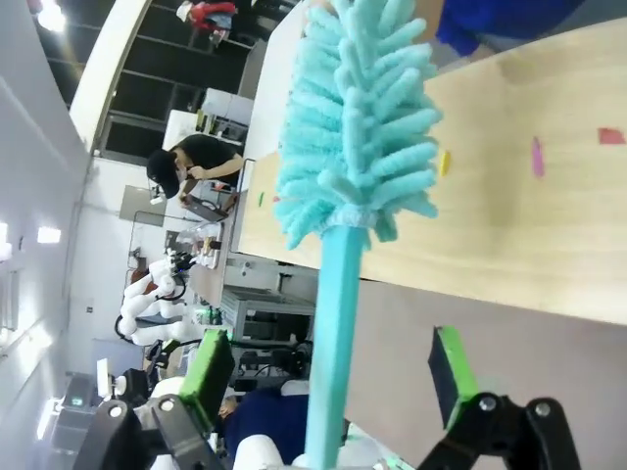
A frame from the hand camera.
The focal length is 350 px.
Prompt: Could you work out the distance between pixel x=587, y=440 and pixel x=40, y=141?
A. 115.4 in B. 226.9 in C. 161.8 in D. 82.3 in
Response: C. 161.8 in

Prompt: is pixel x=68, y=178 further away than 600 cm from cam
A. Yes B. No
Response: B. No

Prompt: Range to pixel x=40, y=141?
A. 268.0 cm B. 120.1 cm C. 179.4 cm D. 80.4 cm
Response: A. 268.0 cm

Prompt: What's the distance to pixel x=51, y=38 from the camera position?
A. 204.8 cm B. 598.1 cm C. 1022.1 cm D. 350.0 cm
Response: D. 350.0 cm

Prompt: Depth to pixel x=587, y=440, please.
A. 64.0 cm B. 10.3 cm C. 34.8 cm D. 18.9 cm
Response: C. 34.8 cm

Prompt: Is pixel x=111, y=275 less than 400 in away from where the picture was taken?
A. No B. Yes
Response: B. Yes

